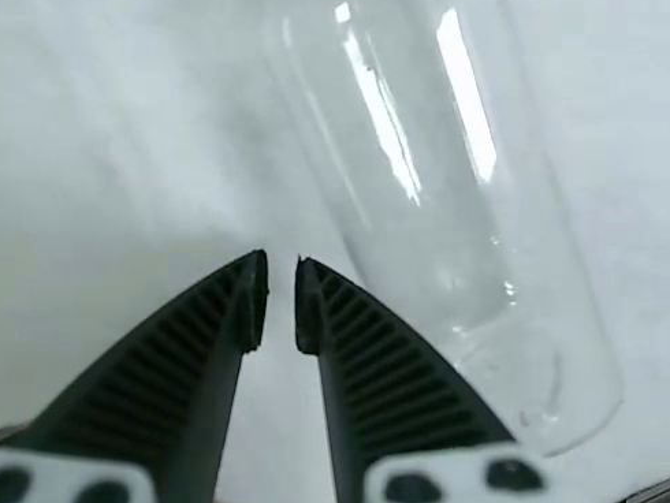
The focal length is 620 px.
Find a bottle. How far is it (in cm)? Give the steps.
Location: (391, 41)
Edges: (323, 192), (539, 139)
Size in the image = √((539 - 323)² + (192 - 139)²) = 222 px
Physical size ≈ 5.4 cm
Distance = focal length × physical size / size in the image = 620 × 5.4 / 222 = 15.1 cm
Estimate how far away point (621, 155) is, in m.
0.15
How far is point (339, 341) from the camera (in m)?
0.11
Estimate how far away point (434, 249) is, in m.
0.16
